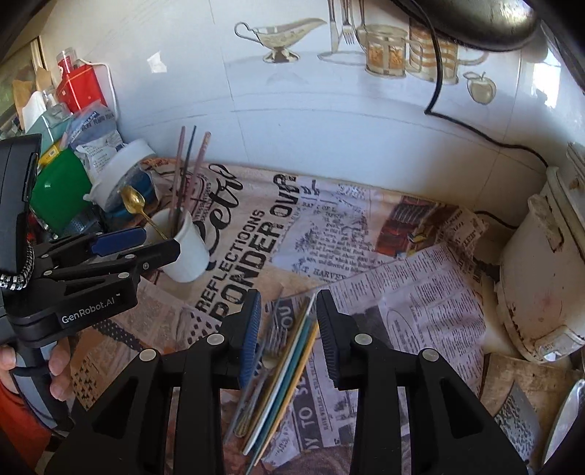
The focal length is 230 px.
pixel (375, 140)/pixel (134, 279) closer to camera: Pixel (134, 279)
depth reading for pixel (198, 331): 11.2 inches
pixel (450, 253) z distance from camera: 12.1 inches
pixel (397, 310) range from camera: 10.6 inches
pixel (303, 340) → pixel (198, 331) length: 5.8 inches
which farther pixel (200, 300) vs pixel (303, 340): Pixel (200, 300)
